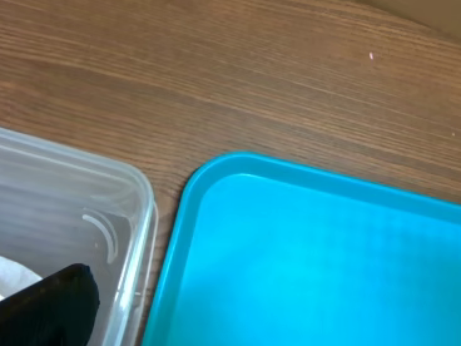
> Distance the end effector must still advance to draw level with the teal tray @ (328,267)?
[A] 18.3 cm
[B] 37.9 cm
[C] 78.5 cm
A
> Operator question: is the teal tray @ (328,267) to the gripper's left in this view?
[A] Yes
[B] No
B
